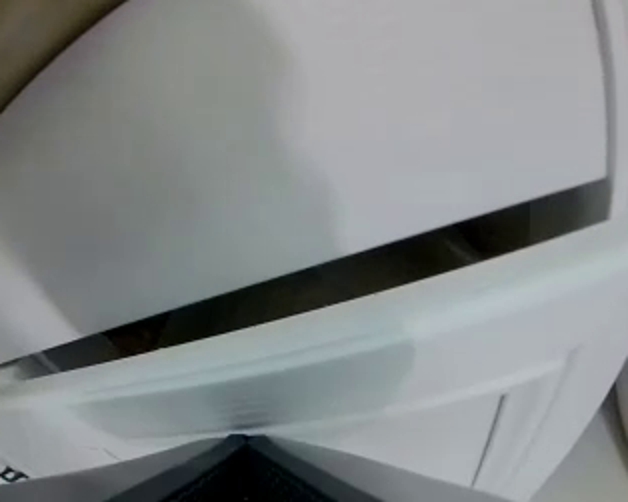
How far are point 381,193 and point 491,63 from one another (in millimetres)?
52

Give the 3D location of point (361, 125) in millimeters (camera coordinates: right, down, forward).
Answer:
(14, -37, 88)

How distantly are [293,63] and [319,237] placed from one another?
0.05 meters

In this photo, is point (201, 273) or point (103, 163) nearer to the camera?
point (103, 163)

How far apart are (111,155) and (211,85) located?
1.57 inches

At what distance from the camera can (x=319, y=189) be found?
0.10 m

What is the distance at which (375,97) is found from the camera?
0.08 metres

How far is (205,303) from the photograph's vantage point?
0.379ft

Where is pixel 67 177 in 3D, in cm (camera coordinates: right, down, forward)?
(-8.5, -2.9, 8.4)

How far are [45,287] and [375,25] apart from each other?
161 mm

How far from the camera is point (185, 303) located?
11.5 cm

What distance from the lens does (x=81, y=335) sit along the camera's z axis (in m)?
0.12

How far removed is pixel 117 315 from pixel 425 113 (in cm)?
14.0

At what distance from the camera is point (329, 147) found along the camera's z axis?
0.09 metres

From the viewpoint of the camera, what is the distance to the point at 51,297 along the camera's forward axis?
0.11 meters

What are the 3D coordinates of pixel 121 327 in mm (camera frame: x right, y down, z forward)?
(-89, 34, 118)

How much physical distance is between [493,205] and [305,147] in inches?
2.60

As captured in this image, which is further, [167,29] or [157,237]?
[157,237]

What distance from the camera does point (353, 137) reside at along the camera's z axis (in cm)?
8.9

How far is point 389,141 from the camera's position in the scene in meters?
0.09
